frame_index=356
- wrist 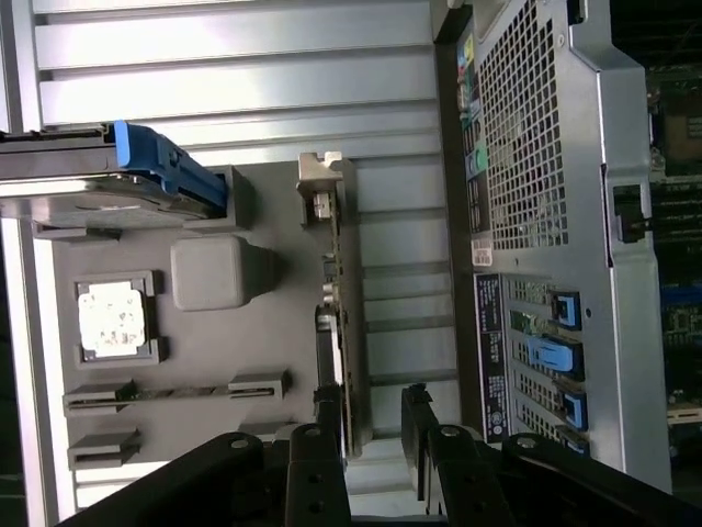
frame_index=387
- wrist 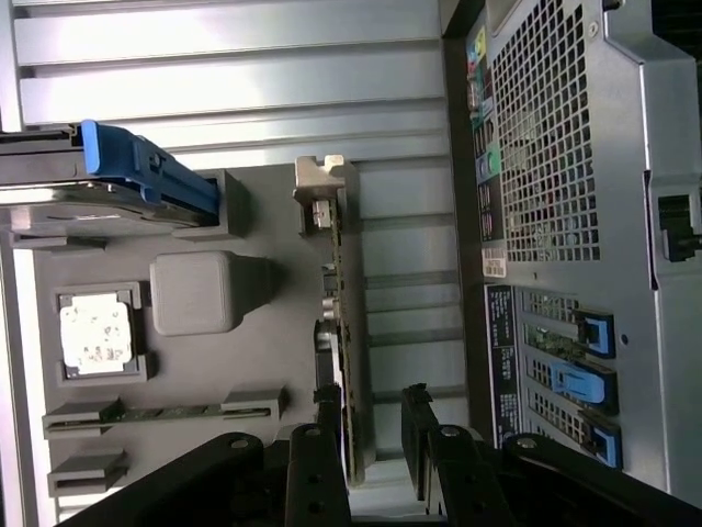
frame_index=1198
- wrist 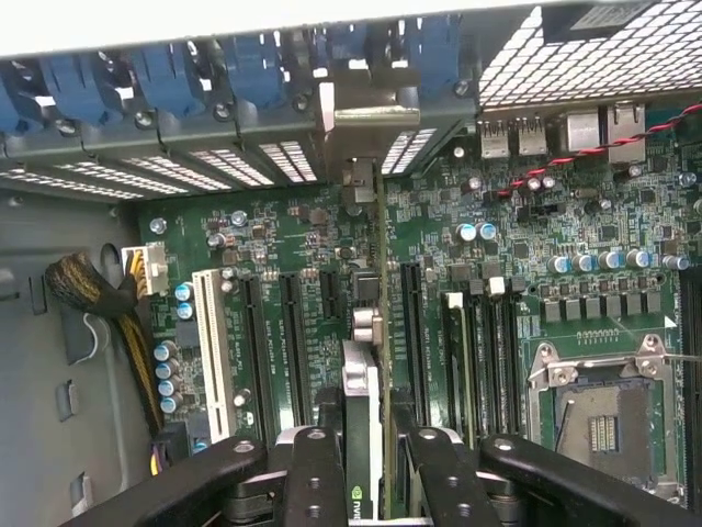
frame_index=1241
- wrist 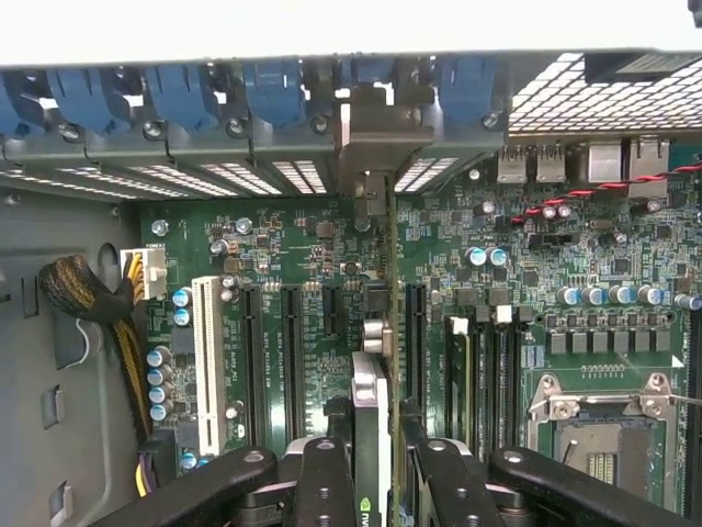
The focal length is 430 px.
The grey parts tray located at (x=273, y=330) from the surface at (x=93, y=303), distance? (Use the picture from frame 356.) about 12.2 cm
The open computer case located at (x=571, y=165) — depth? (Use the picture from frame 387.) about 16.7 cm
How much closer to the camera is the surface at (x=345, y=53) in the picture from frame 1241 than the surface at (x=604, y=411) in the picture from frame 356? 9.5 cm
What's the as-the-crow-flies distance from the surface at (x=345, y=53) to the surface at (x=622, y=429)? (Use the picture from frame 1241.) about 23.7 cm
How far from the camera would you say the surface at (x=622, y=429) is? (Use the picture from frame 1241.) about 21.7 cm
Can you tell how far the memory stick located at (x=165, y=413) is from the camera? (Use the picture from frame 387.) about 27.2 cm
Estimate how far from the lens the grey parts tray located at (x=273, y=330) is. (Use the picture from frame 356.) about 30.9 cm
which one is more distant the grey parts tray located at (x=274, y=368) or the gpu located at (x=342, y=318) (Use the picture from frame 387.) the grey parts tray
